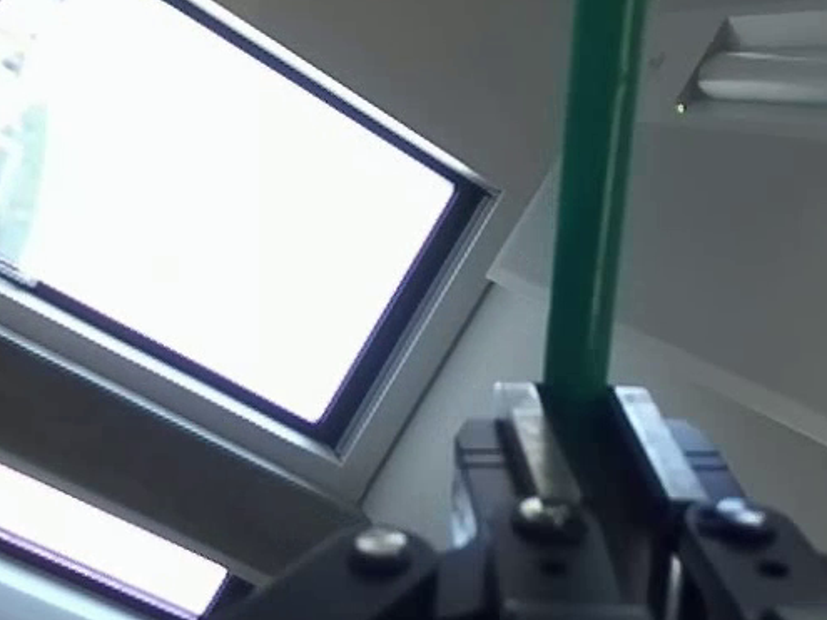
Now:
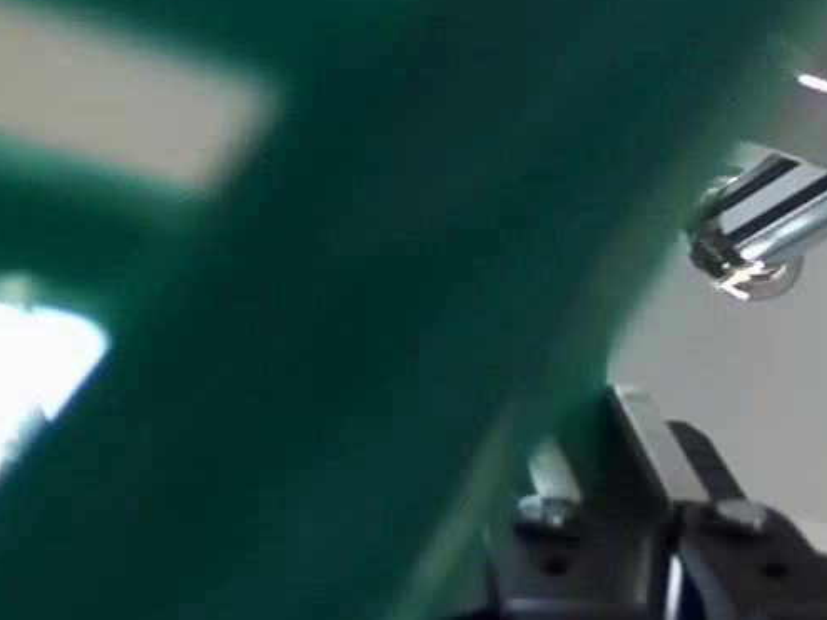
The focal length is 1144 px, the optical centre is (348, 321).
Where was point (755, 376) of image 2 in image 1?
[800, 266]
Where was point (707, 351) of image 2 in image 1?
[759, 230]
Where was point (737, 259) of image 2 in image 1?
out of view
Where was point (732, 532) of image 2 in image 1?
on the gripper
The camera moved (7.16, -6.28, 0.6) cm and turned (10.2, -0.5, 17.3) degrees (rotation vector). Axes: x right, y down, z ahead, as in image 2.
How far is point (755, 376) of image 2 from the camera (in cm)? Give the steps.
Same point in image 1: (800, 266)
Lens distortion: small
Corrected for the turn = (800, 266) rotated by (-10.2, 0.5, -17.3) degrees = (804, 333)
Parallax in x = 804 - 755 = 49 px
Pixels from centre = 804 - 348 = 456 px
Depth = (focal length · move right - pixels from centre · move ahead) / parallax = (1144 · 7.16 - 456 · 0.6) / 49 = (8191.04 - 273.6) / 49 = 7917.44 / 49 = 161.6 cm
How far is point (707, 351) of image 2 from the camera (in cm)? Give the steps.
Same point in image 1: (759, 230)
Lens distortion: small
Corrected for the turn = (759, 230) rotated by (-10.2, 0.5, -17.3) degrees = (752, 312)
Parallax in x = 752 - 707 = 45 px
Pixels from centre = 752 - 348 = 404 px
Depth = (focal length · move right - pixels from centre · move ahead) / parallax = (1144 · 7.16 - 404 · 0.6) / 45 = (8191.04 - 242.4) / 45 = 7948.64 / 45 = 176.6 cm
